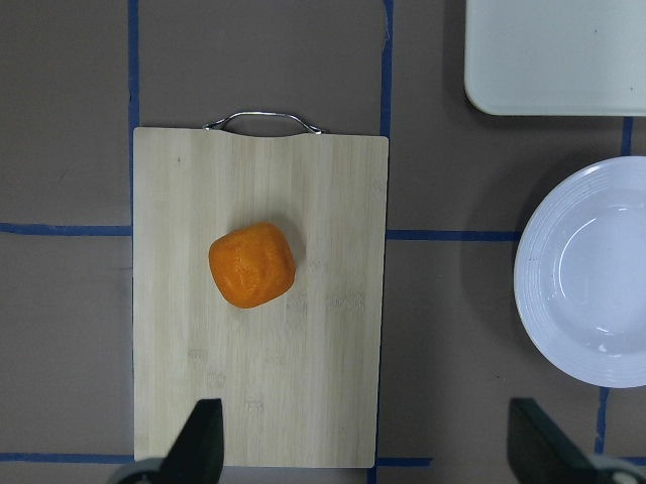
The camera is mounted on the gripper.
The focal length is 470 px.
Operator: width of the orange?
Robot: 7.0 cm
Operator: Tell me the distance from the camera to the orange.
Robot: 38.8 cm
